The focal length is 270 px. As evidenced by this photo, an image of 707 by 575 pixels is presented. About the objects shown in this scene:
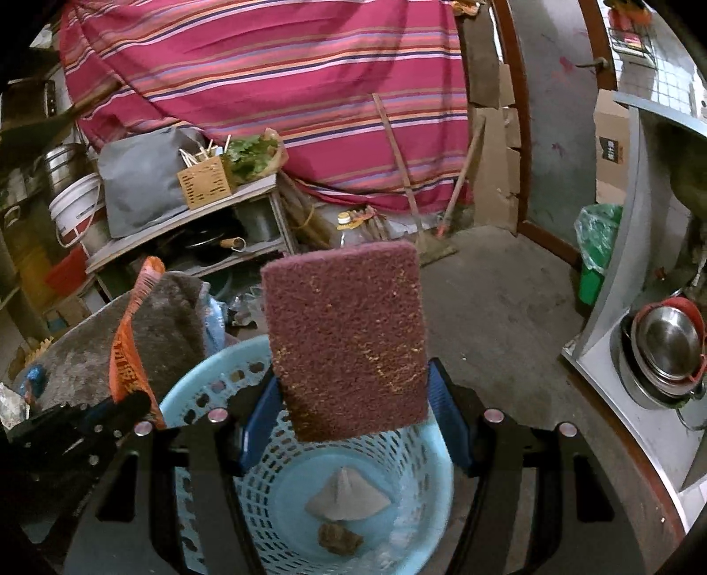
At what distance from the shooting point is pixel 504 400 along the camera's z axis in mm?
629

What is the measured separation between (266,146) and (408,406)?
96.3 cm

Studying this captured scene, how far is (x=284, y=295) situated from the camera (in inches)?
3.78

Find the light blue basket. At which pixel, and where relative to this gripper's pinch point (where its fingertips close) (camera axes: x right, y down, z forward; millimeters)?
(212,389), offset (-144, 62, 105)

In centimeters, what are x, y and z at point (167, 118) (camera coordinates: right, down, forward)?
(-76.1, -69.9, 73.8)

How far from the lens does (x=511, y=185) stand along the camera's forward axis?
1.201 meters

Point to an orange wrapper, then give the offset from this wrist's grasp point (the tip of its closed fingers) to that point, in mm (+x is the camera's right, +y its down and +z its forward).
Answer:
(128, 345), offset (-159, 1, 9)

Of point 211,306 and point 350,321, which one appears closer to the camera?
point 350,321

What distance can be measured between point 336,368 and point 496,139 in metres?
1.516

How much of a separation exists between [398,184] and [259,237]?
0.707 metres

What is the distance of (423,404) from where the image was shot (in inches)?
4.39

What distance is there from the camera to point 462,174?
1229 millimetres

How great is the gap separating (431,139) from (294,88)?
67.2 centimetres

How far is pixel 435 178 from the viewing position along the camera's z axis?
48.86 inches

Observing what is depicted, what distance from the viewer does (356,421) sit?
0.107m

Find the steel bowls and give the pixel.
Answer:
(670, 343)

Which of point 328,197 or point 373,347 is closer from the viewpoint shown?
point 373,347

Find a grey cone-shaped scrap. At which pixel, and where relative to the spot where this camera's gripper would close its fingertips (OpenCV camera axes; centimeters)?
(347, 498), offset (-1.1, 23.3, 15.0)

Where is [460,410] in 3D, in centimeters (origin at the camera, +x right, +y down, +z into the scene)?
(3.4, 3.8, 7.6)

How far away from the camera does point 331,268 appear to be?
0.097m

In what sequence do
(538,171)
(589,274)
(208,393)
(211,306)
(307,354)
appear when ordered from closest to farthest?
1. (307,354)
2. (208,393)
3. (211,306)
4. (589,274)
5. (538,171)
